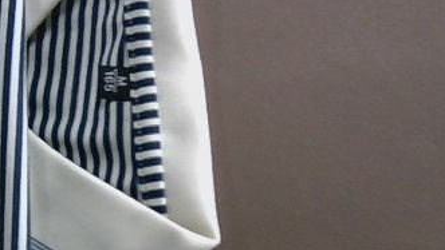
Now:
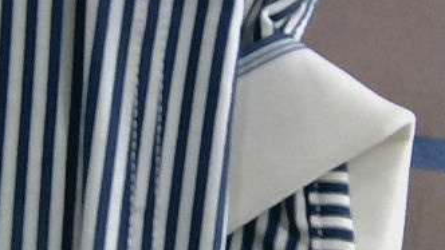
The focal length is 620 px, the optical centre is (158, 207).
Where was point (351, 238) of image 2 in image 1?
out of view
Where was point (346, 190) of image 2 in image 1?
out of view
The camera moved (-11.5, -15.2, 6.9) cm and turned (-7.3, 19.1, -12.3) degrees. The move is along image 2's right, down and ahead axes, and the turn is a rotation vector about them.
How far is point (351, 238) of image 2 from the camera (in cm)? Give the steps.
In image 1: out of view, so can't triangulate
Depth by eye ≈ 16.7 cm
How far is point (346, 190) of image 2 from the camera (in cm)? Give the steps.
In image 1: out of view, so can't triangulate
Depth by eye ≈ 16.8 cm
